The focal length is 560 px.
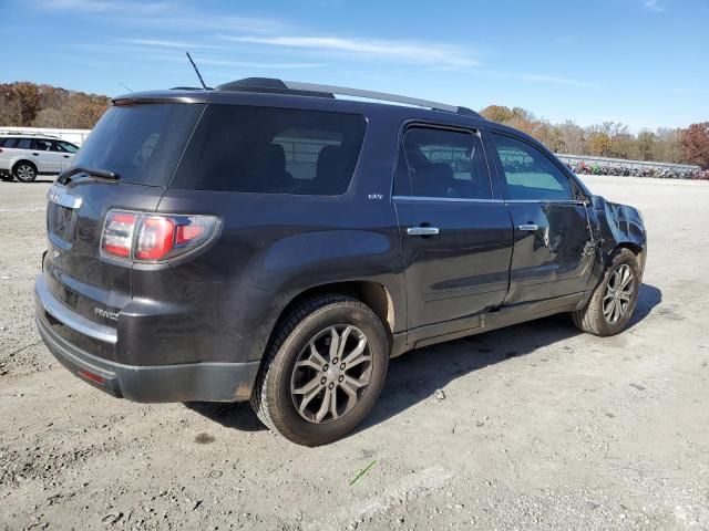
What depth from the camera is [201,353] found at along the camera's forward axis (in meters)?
2.65

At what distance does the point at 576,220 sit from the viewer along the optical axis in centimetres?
457

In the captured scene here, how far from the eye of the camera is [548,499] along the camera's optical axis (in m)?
2.73

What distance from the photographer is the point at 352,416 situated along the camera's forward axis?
3.22m

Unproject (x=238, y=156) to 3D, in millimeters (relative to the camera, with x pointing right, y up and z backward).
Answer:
(-568, 535, -2746)

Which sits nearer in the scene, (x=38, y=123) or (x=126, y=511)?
(x=126, y=511)

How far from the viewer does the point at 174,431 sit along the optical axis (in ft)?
10.4

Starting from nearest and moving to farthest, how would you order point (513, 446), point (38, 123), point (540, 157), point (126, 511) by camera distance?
point (126, 511)
point (513, 446)
point (540, 157)
point (38, 123)

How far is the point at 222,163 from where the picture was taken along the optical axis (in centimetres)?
269

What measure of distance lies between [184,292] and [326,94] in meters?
1.42

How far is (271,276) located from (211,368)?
21.1 inches

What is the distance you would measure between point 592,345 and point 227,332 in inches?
143

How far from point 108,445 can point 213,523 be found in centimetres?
90

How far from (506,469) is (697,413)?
167 centimetres

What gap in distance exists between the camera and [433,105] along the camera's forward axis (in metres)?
3.89

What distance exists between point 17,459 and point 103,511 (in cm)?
67

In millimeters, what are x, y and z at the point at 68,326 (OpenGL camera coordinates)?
(-1425, -306, -2785)

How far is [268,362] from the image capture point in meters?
2.87

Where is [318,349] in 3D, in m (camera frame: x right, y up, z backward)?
(-0.20, -0.46, -3.06)

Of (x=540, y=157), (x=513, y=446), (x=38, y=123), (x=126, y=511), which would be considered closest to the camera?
(x=126, y=511)

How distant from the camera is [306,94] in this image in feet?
10.3

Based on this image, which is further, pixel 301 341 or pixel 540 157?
pixel 540 157
